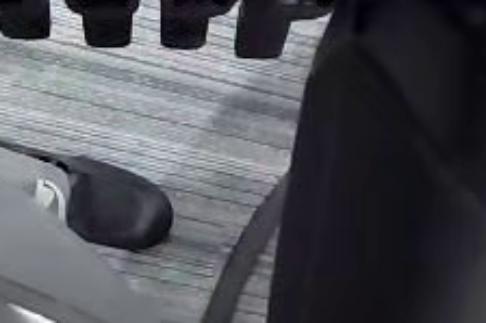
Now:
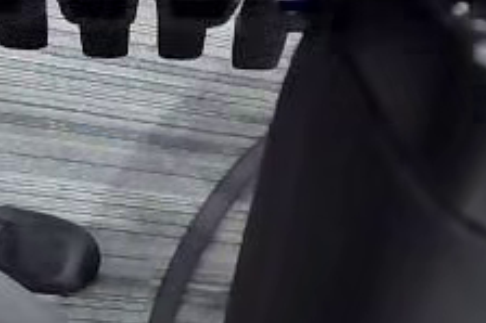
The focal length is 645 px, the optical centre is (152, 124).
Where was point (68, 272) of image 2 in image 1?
[139, 228]
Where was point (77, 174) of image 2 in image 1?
[156, 131]
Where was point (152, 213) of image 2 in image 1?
[231, 179]
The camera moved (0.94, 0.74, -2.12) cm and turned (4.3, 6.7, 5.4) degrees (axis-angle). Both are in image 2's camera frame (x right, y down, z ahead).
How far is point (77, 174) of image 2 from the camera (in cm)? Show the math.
Same point in image 1: (156, 131)
Lens distortion: small
Corrected for the turn = (156, 131) rotated by (-4.3, -6.7, -5.4) degrees = (83, 183)
Shift in y = 183 − 174 = 9 px, too small to triangulate
Depth by eye ≈ 64.1 cm
